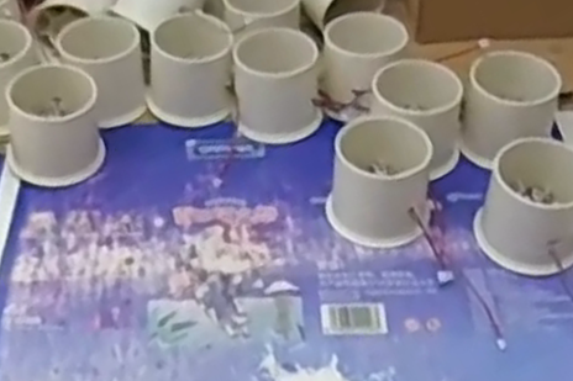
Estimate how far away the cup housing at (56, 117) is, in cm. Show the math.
Opposite edges: (55, 63), (55, 187)
Physical size ~ 7.4 cm
Size in pixels = 187 - 63 = 124 px
Focal length ~ 950 px
Distance from the camera = focal length * physical size / size in pixels = 950 * 7.4 / 124 = 56.7 cm
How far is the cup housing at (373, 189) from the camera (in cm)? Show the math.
Opposite edges: (379, 115), (379, 248)
Physical size ~ 7.3 cm
Size in pixels = 248 - 115 = 133 px
Distance from the camera = focal length * physical size / size in pixels = 950 * 7.3 / 133 = 52.1 cm
